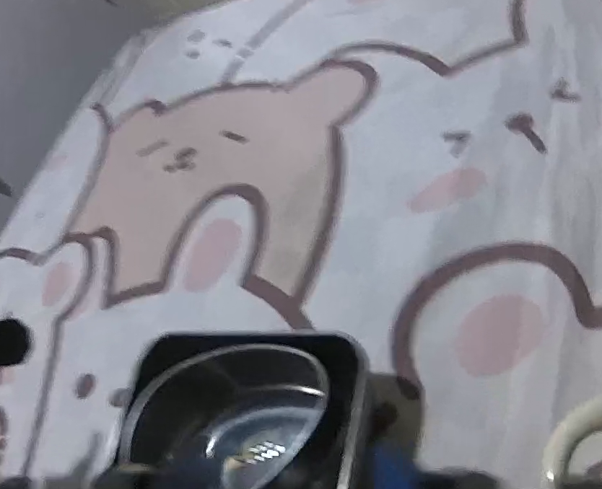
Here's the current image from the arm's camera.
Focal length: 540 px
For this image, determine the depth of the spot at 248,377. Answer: 0.273 m
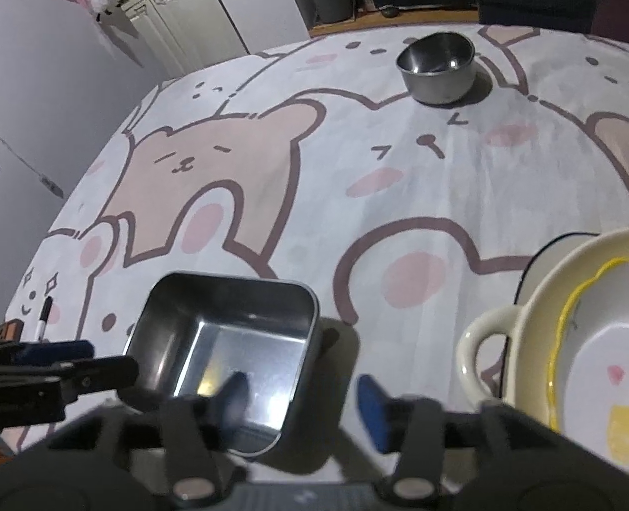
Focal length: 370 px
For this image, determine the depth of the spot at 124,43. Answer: 0.927 m
